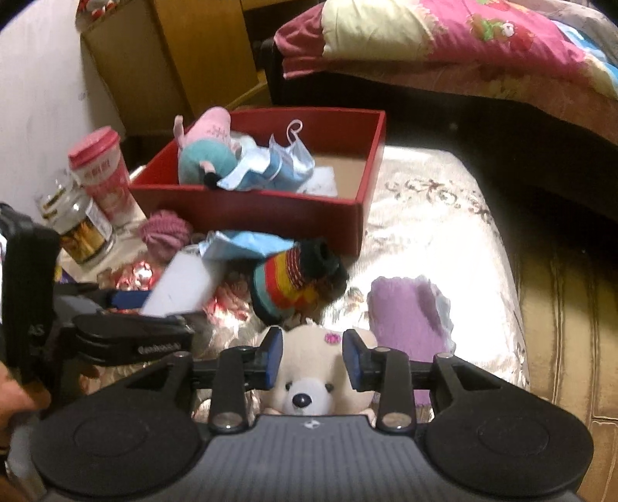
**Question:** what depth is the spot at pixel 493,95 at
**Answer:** 13.1 inches

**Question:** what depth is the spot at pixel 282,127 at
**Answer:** 14.4 inches

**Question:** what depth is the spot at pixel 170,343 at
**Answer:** 6.8 inches

